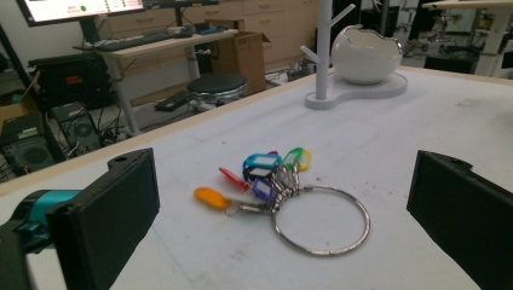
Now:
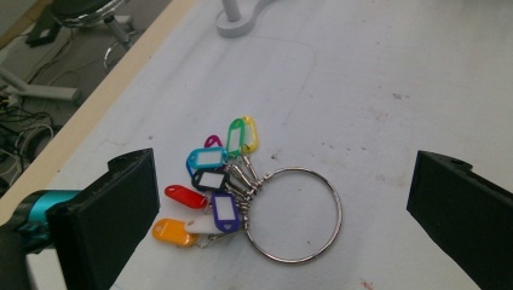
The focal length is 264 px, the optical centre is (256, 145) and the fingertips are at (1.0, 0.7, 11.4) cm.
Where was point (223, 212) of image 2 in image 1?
[260, 191]
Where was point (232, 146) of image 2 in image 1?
[287, 161]
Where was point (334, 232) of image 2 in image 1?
[355, 243]
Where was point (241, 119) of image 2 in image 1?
[302, 148]
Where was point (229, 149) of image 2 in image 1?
[284, 161]
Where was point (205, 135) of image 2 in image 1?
[267, 150]
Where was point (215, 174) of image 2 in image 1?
[265, 169]
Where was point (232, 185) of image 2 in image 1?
[276, 180]
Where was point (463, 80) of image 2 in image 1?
out of view
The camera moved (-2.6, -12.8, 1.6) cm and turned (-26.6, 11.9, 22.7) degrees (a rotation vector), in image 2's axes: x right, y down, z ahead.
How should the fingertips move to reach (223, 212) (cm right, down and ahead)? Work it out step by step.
Same point in image 1: (260, 191)
Lens distortion: small
Without the rotation = (260, 191) rotated by (26.6, -11.9, -22.7) degrees = (198, 74)
Disparity in y = 74 - 212 = -138 px
Pixels from centre = 74 - 145 = -71 px
Depth = (focal length * move down - pixels from centre * move ahead) / disparity = (264 * (-12.8) - (-71) * 1.6) / (-138) = (-3379.2 - (-113.6)) / (-138) = -3265.6 / (-138) = 23.7 cm
Right of the camera = (x - centre x) * depth / focal length = (223 - 256) * 23.7 / 264 = -3.0 cm
Down from the camera = (y - centre y) * depth / focal length = (212 - 145) * 23.7 / 264 = 6.0 cm
Offset = (right, down, depth) - fingertips = (-3.0, 6.0, 23.7) - (1.0, 0.7, 11.4) = (-4.0, 5.3, 12.3) cm
Between the fingers? no
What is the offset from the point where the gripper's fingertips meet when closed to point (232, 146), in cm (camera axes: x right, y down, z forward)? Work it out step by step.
Same point in image 1: (287, 161)
Lens distortion: small
Without the rotation = (287, 161) rotated by (26.6, -11.9, -22.7) degrees = (211, 32)
Disparity in y = 32 - 146 = -114 px
Pixels from centre = 32 - 145 = -113 px
Depth = (focal length * move down - pixels from centre * move ahead) / disparity = (264 * (-12.8) - (-113) * 1.6) / (-114) = (-3379.2 - (-180.8)) / (-114) = -3198.4 / (-114) = 28.1 cm
Right of the camera = (x - centre x) * depth / focal length = (232 - 256) * 28.1 / 264 = -2.6 cm
Down from the camera = (y - centre y) * depth / focal length = (146 - 145) * 28.1 / 264 = 0.1 cm
Offset = (right, down, depth) - fingertips = (-2.6, 0.1, 28.1) - (1.0, 0.7, 11.4) = (-3.6, -0.6, 16.7) cm
Between the fingers? no
